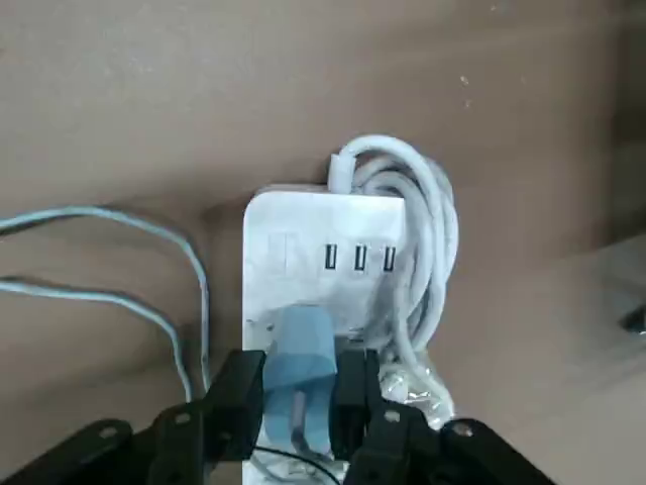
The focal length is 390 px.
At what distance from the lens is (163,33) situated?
16.7 cm

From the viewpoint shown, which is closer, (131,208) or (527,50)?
(131,208)

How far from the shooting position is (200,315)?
20.7 centimetres

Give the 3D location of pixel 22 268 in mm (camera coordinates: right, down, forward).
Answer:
(-138, 10, 176)

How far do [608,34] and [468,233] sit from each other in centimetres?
14.4

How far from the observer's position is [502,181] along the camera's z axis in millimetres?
240

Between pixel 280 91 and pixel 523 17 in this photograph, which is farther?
pixel 523 17

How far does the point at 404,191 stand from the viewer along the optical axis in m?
0.179

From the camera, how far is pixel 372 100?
0.663ft

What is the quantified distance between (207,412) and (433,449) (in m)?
0.059

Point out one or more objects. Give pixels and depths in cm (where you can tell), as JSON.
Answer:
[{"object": "shorter white strip", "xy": [320, 253], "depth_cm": 17.7}, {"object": "charger", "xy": [302, 349]}]

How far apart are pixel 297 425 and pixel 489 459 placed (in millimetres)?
62

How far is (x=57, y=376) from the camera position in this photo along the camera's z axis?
0.635 feet

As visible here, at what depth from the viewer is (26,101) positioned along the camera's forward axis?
160mm

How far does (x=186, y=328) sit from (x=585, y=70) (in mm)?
278

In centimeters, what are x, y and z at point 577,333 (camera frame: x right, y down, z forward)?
(19.5, 6.8, 30.0)

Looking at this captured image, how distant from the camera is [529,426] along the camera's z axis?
313 millimetres

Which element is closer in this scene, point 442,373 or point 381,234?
point 381,234
